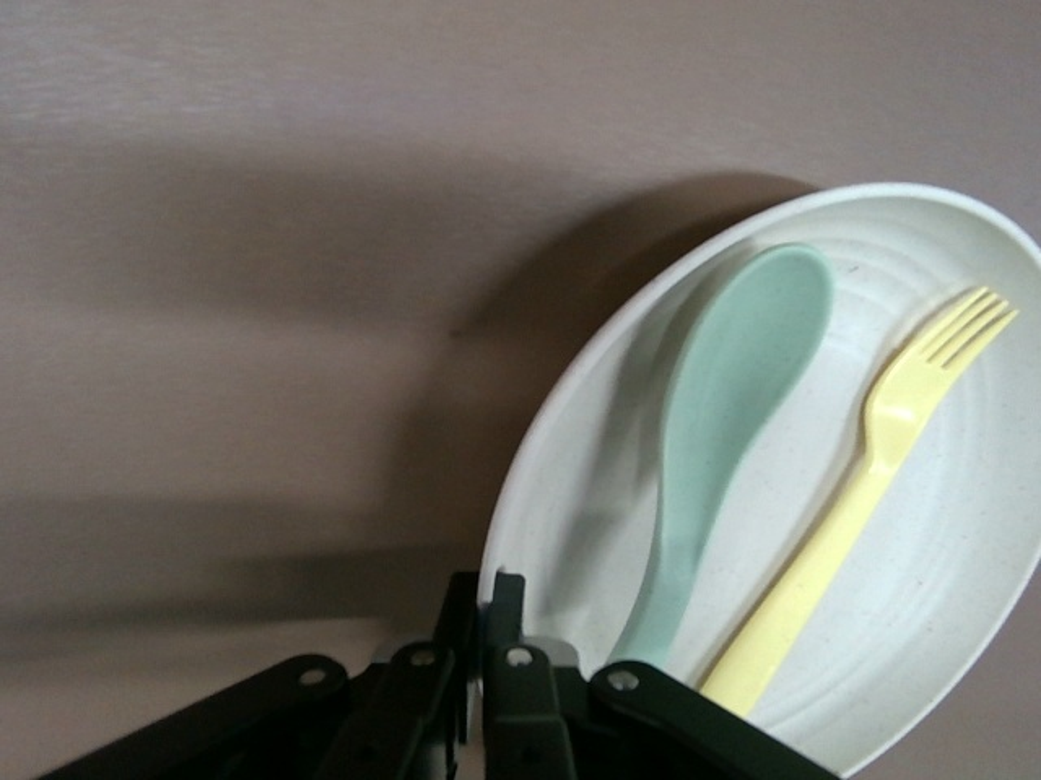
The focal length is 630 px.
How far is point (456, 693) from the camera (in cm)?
12.3
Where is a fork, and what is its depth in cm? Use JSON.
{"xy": [919, 374], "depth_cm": 18.3}
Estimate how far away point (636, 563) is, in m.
0.176
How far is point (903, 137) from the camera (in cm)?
17.0
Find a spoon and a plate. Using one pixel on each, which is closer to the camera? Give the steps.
Spoon: at (750, 345), depth ≈ 14.9 cm
Plate: at (937, 569), depth ≈ 21.5 cm
Comparison: 14.9 < 21.5
Closer to the camera: spoon
